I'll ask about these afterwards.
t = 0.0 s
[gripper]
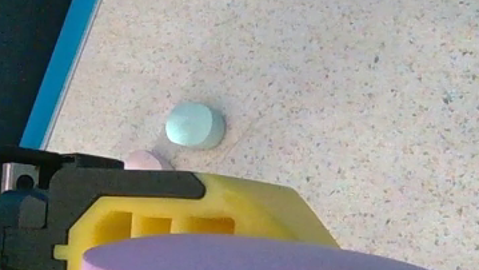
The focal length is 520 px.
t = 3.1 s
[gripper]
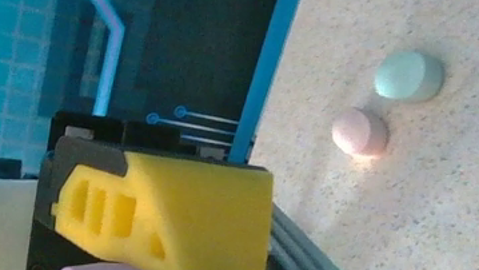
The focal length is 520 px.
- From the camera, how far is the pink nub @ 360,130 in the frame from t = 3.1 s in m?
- 0.484 metres, roughly.
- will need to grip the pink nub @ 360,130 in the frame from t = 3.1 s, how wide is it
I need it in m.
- About 0.053 metres.
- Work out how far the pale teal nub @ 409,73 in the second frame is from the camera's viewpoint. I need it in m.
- Its depth is about 0.434 metres.
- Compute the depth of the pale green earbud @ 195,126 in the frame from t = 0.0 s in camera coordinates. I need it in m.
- That's 0.484 metres.
